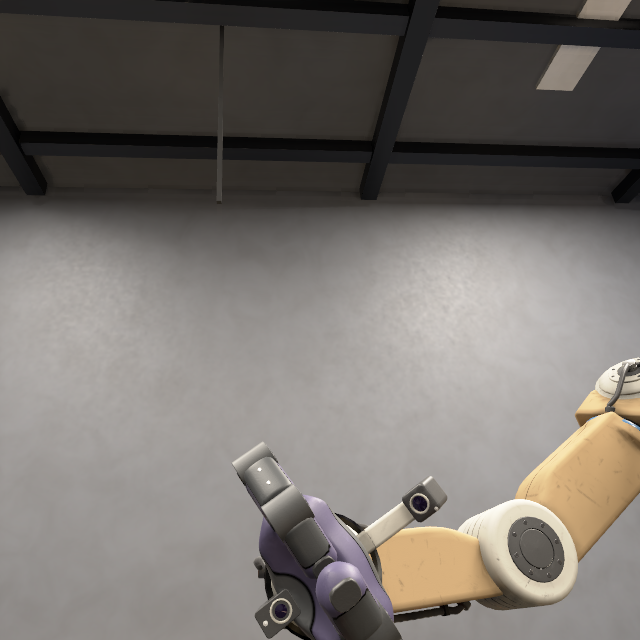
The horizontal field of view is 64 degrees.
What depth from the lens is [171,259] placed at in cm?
522.3

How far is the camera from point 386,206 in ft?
19.154

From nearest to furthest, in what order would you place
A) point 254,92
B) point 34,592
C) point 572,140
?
point 34,592 < point 254,92 < point 572,140

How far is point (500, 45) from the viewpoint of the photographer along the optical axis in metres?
4.329

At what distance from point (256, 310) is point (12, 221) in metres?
2.671

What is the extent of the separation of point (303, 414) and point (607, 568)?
9.516 ft

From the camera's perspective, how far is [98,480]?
166.17 inches

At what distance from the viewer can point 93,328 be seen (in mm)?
4802

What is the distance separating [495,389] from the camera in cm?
497.6

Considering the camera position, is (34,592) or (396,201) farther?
(396,201)

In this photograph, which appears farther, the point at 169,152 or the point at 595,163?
the point at 595,163

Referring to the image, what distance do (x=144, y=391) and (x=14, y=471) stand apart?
1172 millimetres

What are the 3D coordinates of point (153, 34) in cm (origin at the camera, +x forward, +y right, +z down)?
(401.9, -130.8, -224.3)

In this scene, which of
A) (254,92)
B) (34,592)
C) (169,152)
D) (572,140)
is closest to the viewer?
(34,592)

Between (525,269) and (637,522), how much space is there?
2665 millimetres

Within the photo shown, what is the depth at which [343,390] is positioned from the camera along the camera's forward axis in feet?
15.751

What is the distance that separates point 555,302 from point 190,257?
153.61 inches

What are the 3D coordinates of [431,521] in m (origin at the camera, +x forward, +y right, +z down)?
(4.366, 0.952, 1.720)

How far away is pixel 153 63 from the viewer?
4243mm

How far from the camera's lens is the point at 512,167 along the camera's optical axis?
224.79 inches

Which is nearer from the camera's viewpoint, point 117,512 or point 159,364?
point 117,512

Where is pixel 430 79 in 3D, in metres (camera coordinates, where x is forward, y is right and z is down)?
(4.584, 0.990, -2.156)

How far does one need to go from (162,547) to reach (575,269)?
198.26 inches
